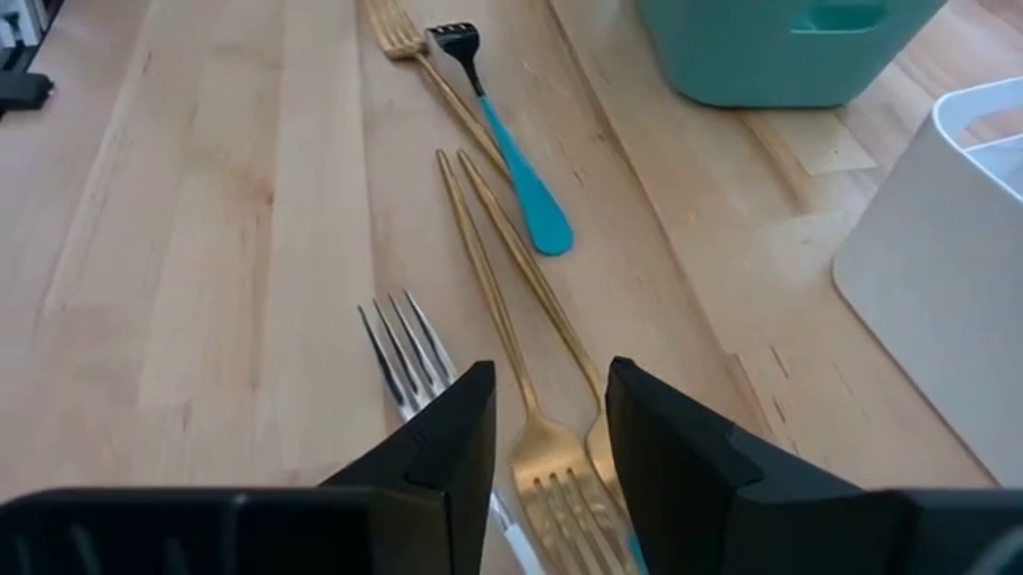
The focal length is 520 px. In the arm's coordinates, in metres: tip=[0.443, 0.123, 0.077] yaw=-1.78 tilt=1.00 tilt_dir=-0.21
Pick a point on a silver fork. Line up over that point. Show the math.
Silver fork: at (406, 345)
Where the gripper would land: (538, 491)
Error right in the picture ≈ -0.052 m
Error up in the picture ≈ 0.057 m
Picture right, in the arm's axes = (cos(yaw), sin(yaw)) = (cos(-1.78), sin(-1.78)) = (-0.208, -0.978)
Picture up, in the arm's axes = (-sin(yaw), cos(yaw)) = (0.978, -0.208)
Move = error right × picture right + error up × picture up = -0.052 × (-0.208, -0.978) + 0.057 × (0.978, -0.208) = (0.067, 0.039) m
Goal = tip + move = (0.443, 0.123) + (0.067, 0.039) = (0.510, 0.162) m
Distance to move = √(0.067² + 0.039²) = 0.078 m
Lined up to begin with (within 0.02 m)? 0.078 ≥ 0.02, so no
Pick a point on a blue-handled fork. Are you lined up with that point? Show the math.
Blue-handled fork: at (512, 152)
Where the gripper would land: (538, 491)
Error right in the picture ≈ -0.009 m
Error up in the picture ≈ 0.169 m
Picture right, in the arm's axes = (cos(yaw), sin(yaw)) = (cos(-1.78), sin(-1.78)) = (-0.208, -0.978)
Picture up, in the arm's axes = (-sin(yaw), cos(yaw)) = (0.978, -0.208)
Move = error right × picture right + error up × picture up = -0.009 × (-0.208, -0.978) + 0.169 × (0.978, -0.208) = (0.167, -0.026) m
Goal = tip + move = (0.443, 0.123) + (0.167, -0.026) = (0.610, 0.097) m
Distance to move = √(0.167² + (-0.026)²) = 0.169 m
Lined up (within 0.02 m)? 0.169 ≥ 0.02, so no
